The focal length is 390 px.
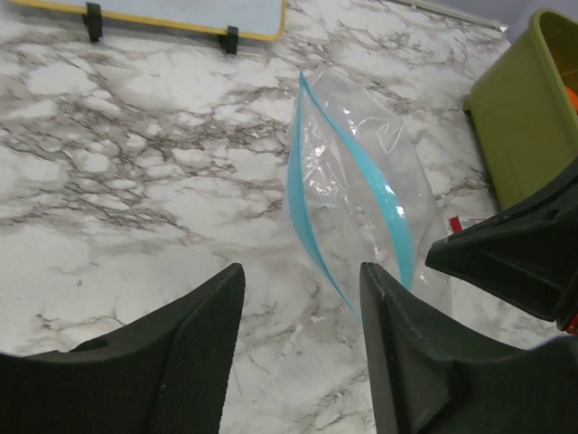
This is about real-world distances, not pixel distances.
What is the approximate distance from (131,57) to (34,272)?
0.252 metres

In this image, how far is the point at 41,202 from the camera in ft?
1.163

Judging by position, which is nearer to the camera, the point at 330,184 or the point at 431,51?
the point at 330,184

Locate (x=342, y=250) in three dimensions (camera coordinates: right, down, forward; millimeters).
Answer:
(31, 19, 222)

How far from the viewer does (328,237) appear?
0.221 metres

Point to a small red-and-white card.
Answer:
(467, 222)

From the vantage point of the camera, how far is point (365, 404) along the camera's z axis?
1.255 feet

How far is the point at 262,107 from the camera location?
48.8 cm

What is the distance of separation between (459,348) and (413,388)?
11mm

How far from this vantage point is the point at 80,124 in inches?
15.57

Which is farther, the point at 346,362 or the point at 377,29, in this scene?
the point at 377,29

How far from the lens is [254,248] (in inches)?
16.09

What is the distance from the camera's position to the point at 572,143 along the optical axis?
1.466 feet

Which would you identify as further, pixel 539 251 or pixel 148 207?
pixel 148 207

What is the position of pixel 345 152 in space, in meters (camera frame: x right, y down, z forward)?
(0.033, -0.037, 0.221)

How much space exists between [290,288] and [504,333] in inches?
11.85

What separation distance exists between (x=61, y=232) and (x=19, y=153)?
0.274 feet

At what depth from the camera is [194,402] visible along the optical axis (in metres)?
0.088
